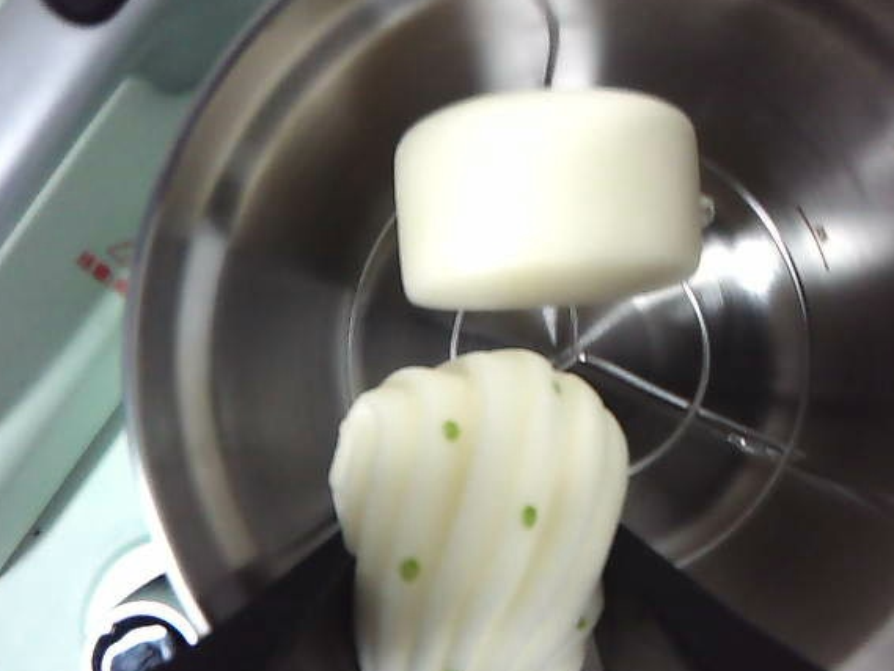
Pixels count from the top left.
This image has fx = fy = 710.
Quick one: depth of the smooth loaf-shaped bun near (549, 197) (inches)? Approximately 4.9 in.
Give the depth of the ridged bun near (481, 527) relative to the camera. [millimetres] It's roughly 91 mm from the lens.
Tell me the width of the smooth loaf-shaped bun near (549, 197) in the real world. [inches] Somewhere near 1.5 in.
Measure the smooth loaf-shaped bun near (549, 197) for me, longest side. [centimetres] Estimated 5.9 cm.
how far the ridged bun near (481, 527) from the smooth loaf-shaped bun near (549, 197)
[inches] roughly 2.4 in
